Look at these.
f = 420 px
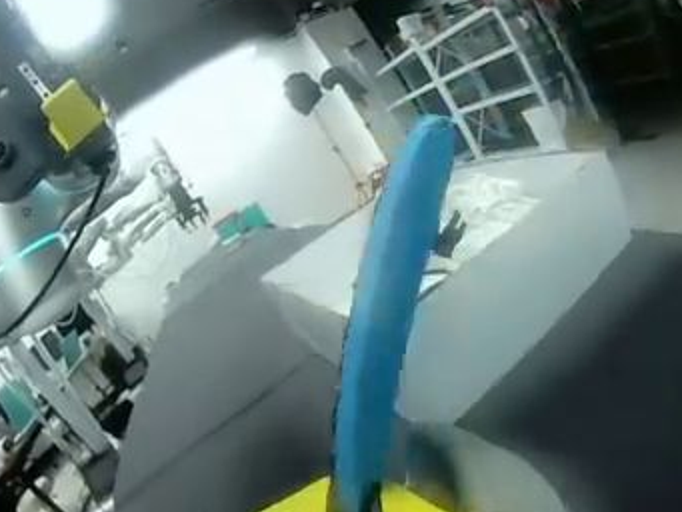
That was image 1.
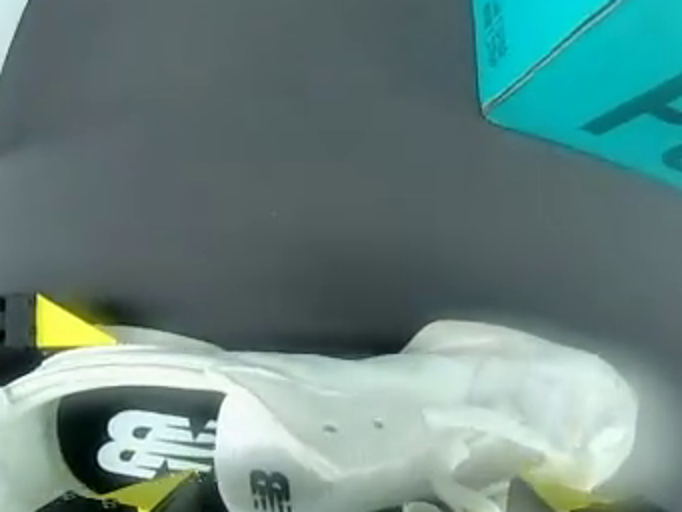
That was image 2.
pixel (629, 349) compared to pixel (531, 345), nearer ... pixel (531, 345)
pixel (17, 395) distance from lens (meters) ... 0.1
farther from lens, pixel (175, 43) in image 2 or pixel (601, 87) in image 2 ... pixel (175, 43) in image 2
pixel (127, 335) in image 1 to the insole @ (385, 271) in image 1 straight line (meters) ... 3.9
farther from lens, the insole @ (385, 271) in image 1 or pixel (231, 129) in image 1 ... pixel (231, 129) in image 1
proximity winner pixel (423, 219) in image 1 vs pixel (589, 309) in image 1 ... pixel (423, 219) in image 1
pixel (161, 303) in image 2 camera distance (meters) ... 0.2
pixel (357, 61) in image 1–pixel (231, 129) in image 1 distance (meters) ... 1.7
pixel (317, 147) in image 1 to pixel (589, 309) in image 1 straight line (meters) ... 4.6
